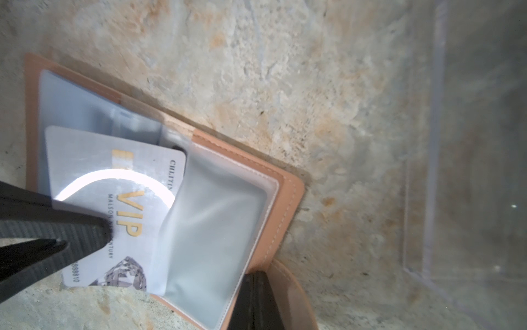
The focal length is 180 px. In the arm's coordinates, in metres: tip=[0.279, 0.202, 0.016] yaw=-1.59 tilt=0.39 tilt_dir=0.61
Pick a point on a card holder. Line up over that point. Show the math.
Card holder: pixel (290, 194)
Spot straight below the gripper: (259, 272)
Gap right in the picture ≈ 0.015 m
Gap up in the picture ≈ 0.043 m
Picture right, in the arm's axes = (cos(yaw), sin(yaw)) = (cos(-1.59), sin(-1.59)) = (-0.019, -1.000)
Picture up, in the arm's axes = (-sin(yaw), cos(yaw)) = (1.000, -0.019)
Move = gap right × picture right + gap up × picture up = 0.015 × (-0.019, -1.000) + 0.043 × (1.000, -0.019) = (0.043, -0.016) m
Goal = tip + move = (0.279, 0.202) + (0.043, -0.016) = (0.322, 0.186) m
Length of the move = √(0.043² + (-0.016)²) = 0.046 m
Lined up to begin with (within 0.02 m)? 0.046 ≥ 0.02, so no
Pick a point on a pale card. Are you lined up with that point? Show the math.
Pale card: pixel (113, 176)
Spot straight below the gripper: (259, 272)
Gap right in the picture ≈ -0.071 m
Gap up in the picture ≈ 0.050 m
Picture right, in the arm's axes = (cos(yaw), sin(yaw)) = (cos(-1.59), sin(-1.59)) = (-0.019, -1.000)
Picture up, in the arm's axes = (-sin(yaw), cos(yaw)) = (1.000, -0.019)
Move = gap right × picture right + gap up × picture up = -0.071 × (-0.019, -1.000) + 0.050 × (1.000, -0.019) = (0.051, 0.070) m
Goal = tip + move = (0.279, 0.202) + (0.051, 0.070) = (0.330, 0.272) m
Length of the move = √(0.051² + 0.070²) = 0.087 m
Lined up (within 0.02 m)? 0.087 ≥ 0.02, so no
